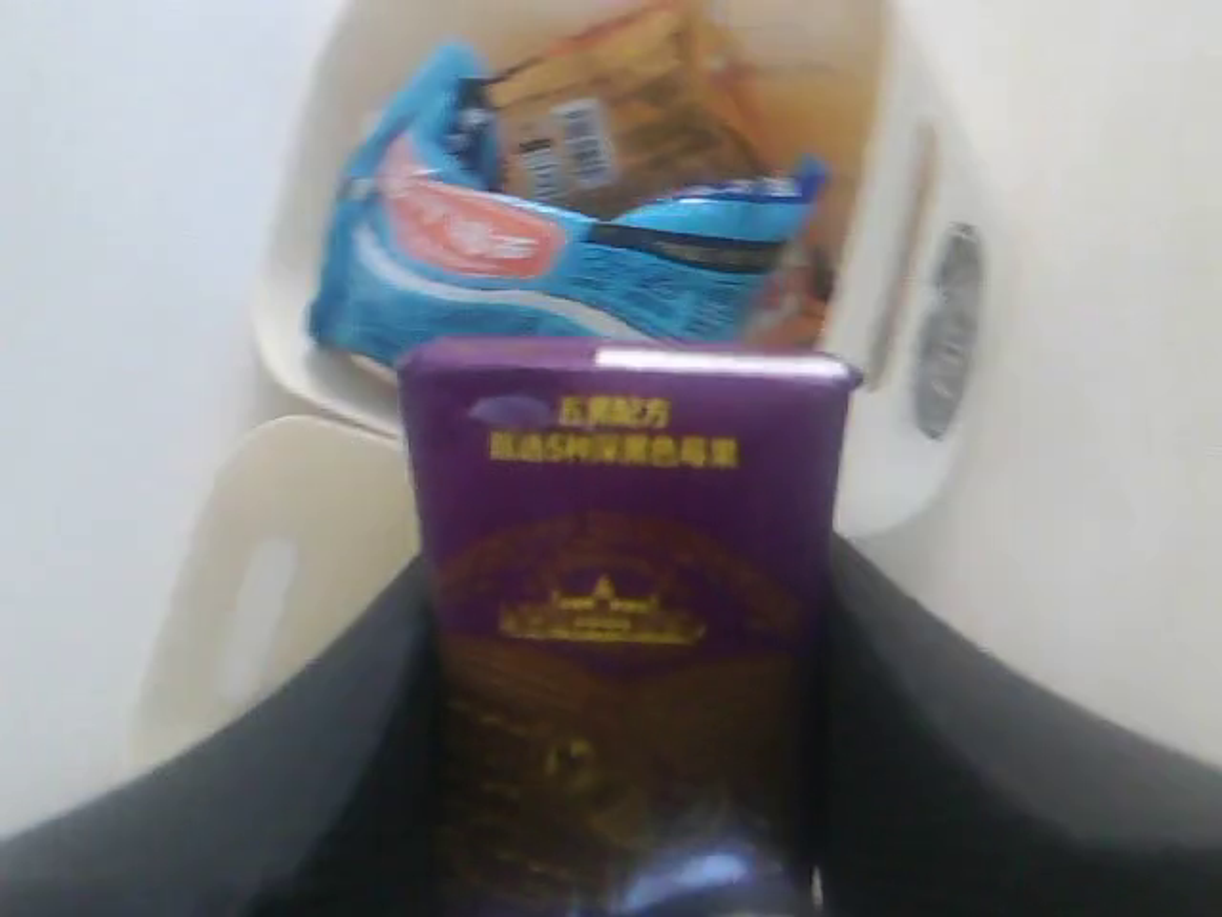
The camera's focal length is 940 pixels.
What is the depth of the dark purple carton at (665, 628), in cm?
9.9
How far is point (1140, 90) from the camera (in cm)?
33.8
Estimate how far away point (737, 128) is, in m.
0.33
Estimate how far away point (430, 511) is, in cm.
9.7
